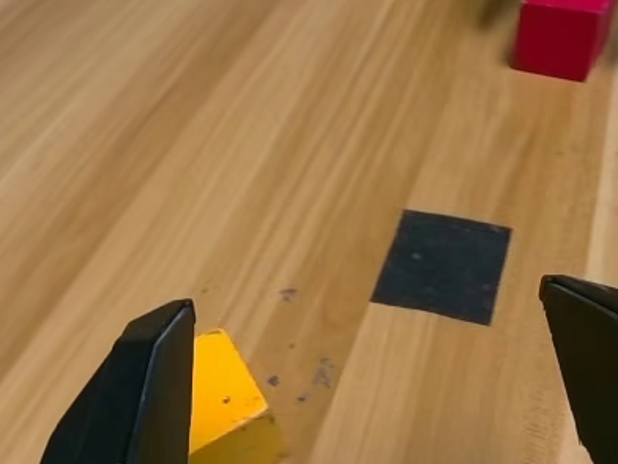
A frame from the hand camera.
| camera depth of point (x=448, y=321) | 0.246 meters. |
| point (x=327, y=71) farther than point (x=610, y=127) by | 0.064 meters. |
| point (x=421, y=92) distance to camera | 0.348 meters. |
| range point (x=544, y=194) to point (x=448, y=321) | 0.082 meters. |
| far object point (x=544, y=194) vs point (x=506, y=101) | Point (x=506, y=101). |
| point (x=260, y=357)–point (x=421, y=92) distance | 0.181 meters. |
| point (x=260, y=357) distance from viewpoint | 0.246 meters. |
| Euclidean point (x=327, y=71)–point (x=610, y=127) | 0.156 meters. |
